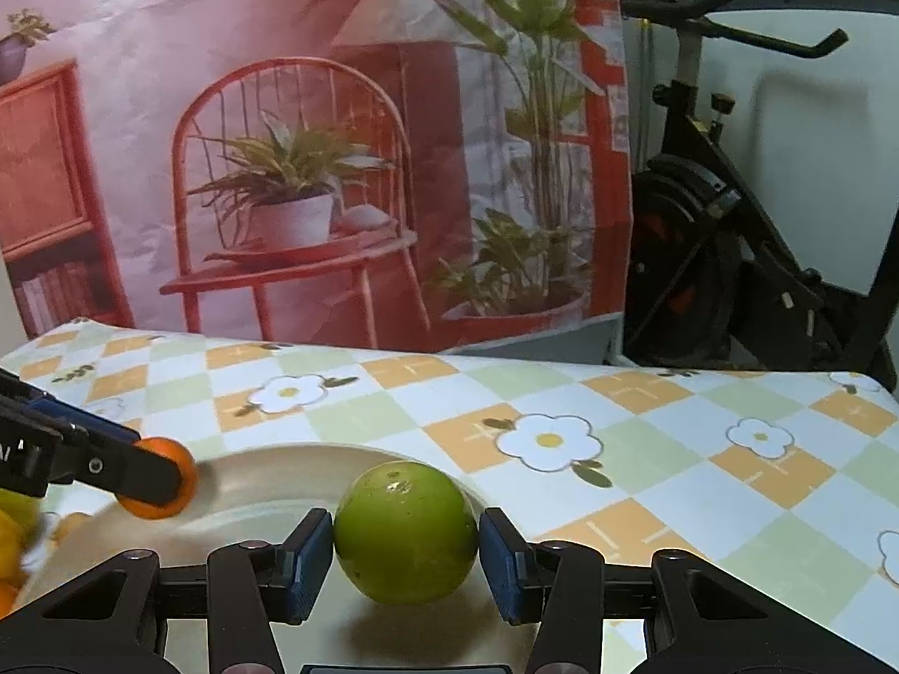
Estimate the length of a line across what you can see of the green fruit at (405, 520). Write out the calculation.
Real size: about 3.9 cm
Opposite edges: (405, 461), (405, 603)
Size in the image = 603 - 461 = 142 px
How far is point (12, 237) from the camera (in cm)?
69.2
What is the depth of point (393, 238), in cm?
94.0
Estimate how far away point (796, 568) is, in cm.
16.8
